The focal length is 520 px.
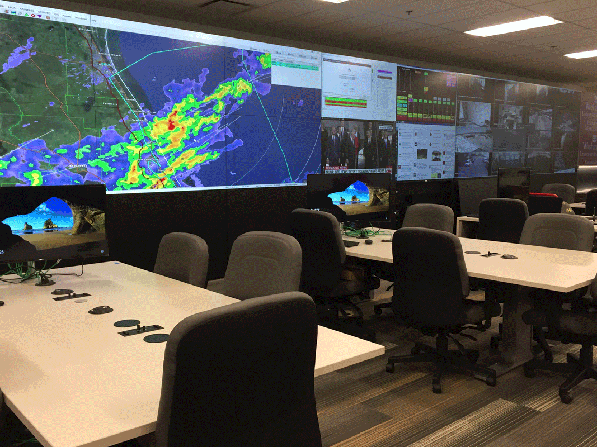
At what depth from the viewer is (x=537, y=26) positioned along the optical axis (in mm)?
6238

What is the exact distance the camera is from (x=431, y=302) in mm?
3084

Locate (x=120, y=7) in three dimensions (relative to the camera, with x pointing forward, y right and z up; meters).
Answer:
(5.14, -1.78, 2.16)

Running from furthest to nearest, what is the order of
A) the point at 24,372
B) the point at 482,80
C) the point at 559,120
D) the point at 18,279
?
1. the point at 559,120
2. the point at 482,80
3. the point at 18,279
4. the point at 24,372

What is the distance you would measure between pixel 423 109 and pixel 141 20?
406cm

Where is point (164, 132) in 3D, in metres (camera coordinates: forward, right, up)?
(4.98, -1.29, 0.88)

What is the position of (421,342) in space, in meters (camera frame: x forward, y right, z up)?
(3.85, 0.90, -0.87)

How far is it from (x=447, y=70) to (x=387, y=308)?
5.06 metres

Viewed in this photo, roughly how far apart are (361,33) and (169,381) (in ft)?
20.2

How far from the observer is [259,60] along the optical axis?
5631 millimetres

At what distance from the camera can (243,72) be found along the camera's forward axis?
551 centimetres

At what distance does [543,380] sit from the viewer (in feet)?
10.9

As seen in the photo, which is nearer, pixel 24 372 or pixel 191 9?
pixel 24 372

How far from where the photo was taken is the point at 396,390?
125 inches

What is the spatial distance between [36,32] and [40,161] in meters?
1.04

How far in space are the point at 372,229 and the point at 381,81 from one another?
2733 millimetres

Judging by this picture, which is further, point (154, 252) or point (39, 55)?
point (154, 252)

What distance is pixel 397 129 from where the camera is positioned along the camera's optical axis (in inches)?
279

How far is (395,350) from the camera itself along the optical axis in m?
3.84

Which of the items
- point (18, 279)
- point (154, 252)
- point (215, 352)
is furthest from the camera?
point (154, 252)

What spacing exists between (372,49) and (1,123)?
5.14 m

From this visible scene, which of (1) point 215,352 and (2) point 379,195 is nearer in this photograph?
(1) point 215,352

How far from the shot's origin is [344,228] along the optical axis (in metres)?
4.78
